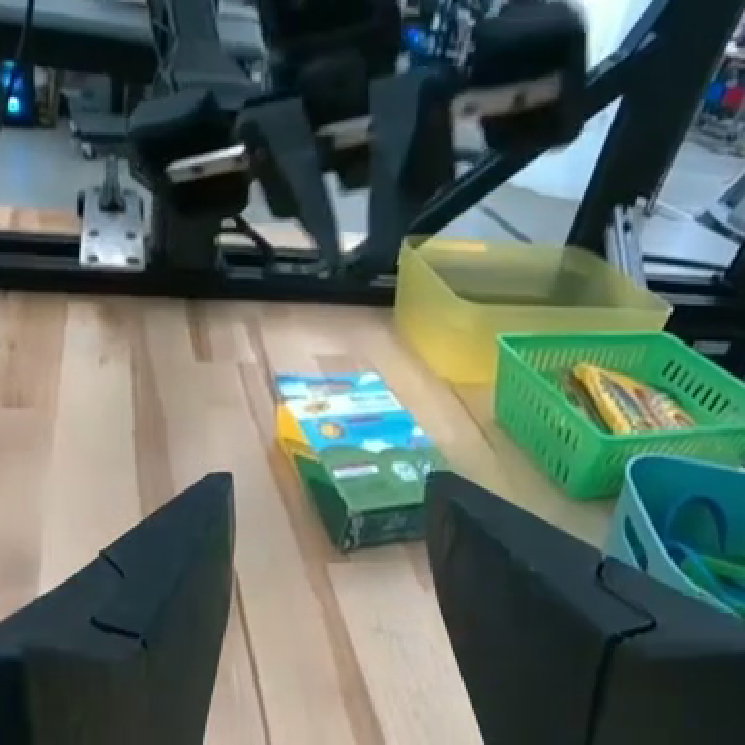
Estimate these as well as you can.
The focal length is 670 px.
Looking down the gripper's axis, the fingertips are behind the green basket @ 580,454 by 24.2 cm.
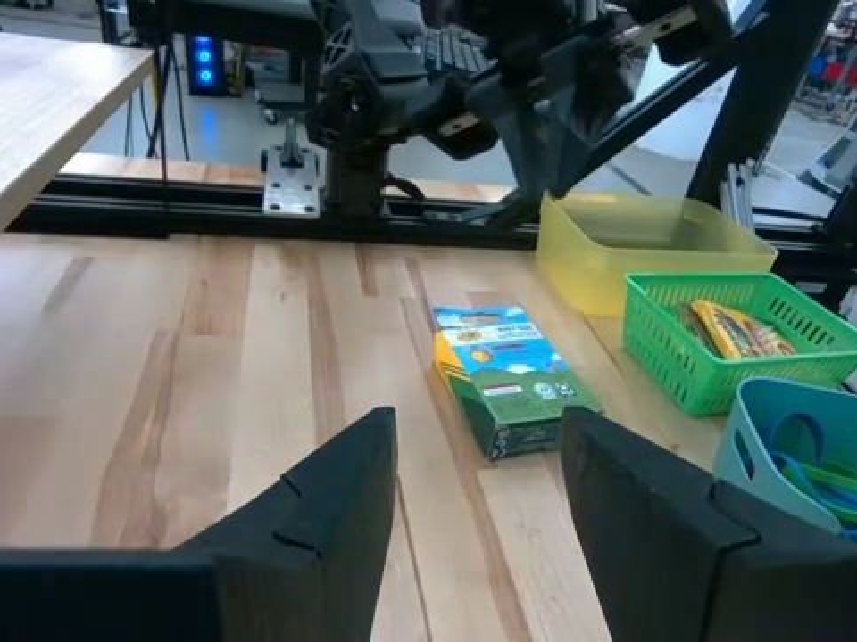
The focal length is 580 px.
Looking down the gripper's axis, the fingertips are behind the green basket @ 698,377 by 24.2 cm.
